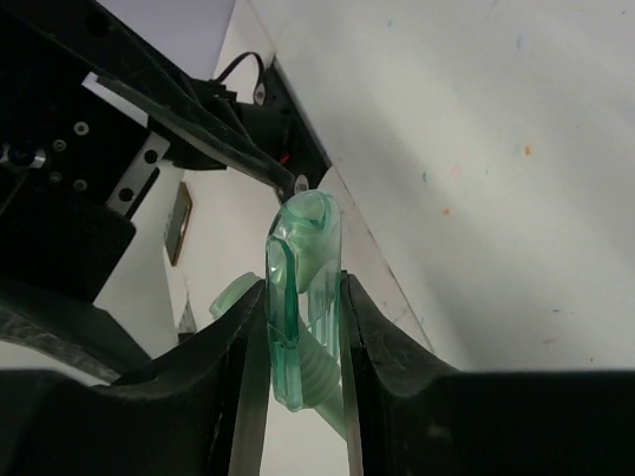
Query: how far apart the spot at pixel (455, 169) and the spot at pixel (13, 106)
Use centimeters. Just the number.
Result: 24.8
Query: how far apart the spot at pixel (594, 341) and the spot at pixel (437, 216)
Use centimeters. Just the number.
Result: 12.8
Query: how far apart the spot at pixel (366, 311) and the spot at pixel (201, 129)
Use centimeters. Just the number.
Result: 8.6
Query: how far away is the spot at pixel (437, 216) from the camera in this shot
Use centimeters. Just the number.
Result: 32.5
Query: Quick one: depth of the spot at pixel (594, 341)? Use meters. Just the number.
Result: 0.230
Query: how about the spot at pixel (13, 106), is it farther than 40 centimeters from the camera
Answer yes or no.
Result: no
